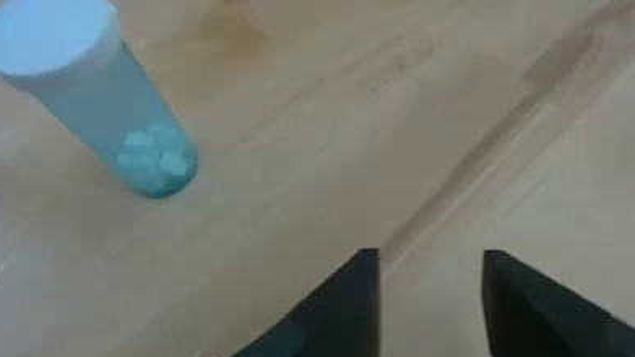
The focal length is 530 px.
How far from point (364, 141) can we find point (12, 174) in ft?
0.37

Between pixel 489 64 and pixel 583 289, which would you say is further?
pixel 489 64

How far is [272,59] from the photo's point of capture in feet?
0.61

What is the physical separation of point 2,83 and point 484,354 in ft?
0.60

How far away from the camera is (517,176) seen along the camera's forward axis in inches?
5.99

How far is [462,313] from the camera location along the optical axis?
13.7 centimetres

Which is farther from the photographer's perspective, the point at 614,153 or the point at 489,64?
the point at 489,64

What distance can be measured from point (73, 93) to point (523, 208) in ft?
0.39

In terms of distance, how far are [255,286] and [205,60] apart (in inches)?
3.32

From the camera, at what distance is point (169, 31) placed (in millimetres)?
198

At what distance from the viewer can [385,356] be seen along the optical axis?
13.5 centimetres

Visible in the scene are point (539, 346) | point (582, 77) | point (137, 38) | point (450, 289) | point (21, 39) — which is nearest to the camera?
point (539, 346)

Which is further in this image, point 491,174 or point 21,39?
point 491,174

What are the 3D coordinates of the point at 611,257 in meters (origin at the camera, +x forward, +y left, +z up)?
(0.137, -0.082, -0.022)

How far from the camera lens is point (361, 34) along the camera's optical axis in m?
0.18

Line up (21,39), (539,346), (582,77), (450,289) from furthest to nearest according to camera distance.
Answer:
1. (582,77)
2. (450,289)
3. (21,39)
4. (539,346)

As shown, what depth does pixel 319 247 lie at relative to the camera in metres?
0.15

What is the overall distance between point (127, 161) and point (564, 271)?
0.406 feet

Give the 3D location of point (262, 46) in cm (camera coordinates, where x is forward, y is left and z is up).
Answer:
(18.9, 1.9, 4.7)

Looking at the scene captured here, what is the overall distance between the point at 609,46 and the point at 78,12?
0.519ft

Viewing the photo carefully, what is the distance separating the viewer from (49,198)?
173 mm

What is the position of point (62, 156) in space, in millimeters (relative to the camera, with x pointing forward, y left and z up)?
(180, 81, 7)

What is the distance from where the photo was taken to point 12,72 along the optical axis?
113mm
